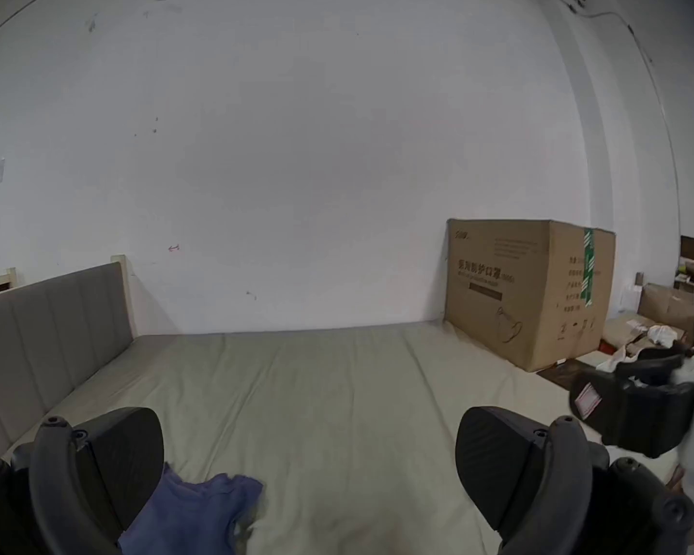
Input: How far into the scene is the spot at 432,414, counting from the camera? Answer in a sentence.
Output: The camera is 601mm from the spot at 432,414.
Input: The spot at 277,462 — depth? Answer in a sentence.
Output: It's roughly 439mm from the lens.
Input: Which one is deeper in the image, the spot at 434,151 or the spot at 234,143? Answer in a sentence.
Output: The spot at 434,151 sits farther back.
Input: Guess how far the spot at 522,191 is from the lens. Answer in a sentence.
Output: It's about 1320mm away.
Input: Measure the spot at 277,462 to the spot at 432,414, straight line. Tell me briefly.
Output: About 378mm, straight-line.
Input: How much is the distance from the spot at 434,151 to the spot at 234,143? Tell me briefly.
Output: 900mm or so.
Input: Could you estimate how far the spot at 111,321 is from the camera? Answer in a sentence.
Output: The camera is 798mm from the spot at 111,321.
